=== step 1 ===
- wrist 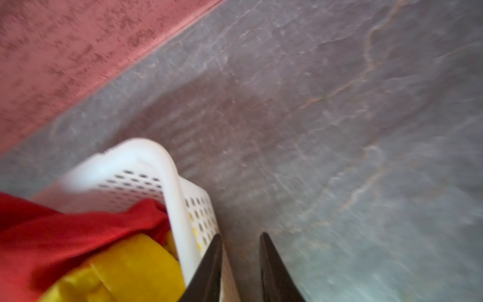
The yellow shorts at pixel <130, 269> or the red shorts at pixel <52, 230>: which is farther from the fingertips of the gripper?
the red shorts

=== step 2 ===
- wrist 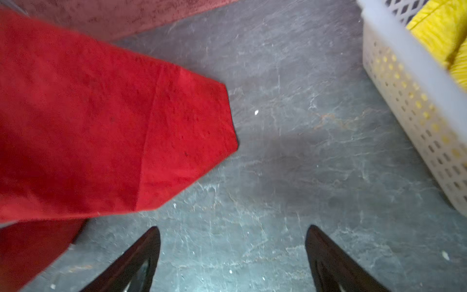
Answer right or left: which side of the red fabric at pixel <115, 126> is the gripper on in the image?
right

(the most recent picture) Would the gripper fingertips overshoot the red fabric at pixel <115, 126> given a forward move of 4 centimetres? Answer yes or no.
no

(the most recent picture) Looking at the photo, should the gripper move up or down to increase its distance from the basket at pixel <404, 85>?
down

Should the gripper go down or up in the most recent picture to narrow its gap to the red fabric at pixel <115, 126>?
up

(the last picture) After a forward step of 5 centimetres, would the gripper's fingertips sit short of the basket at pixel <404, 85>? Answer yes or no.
yes

